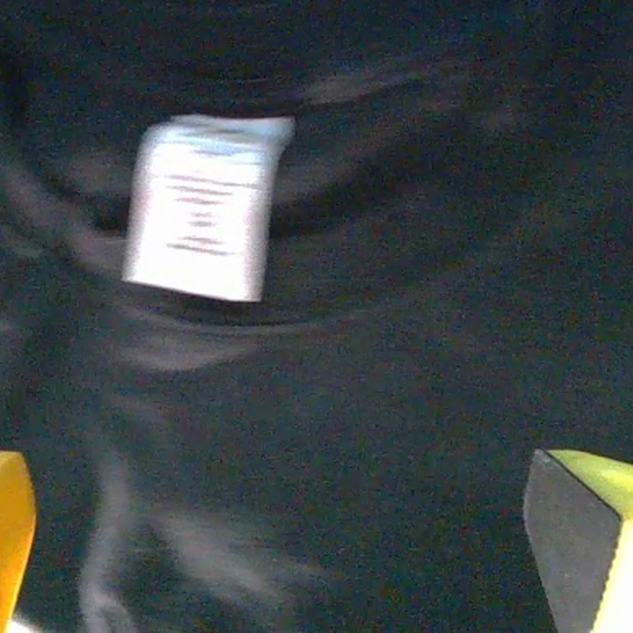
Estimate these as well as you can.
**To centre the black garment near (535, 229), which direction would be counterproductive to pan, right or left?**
Left

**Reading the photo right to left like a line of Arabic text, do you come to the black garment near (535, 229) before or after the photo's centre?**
Before

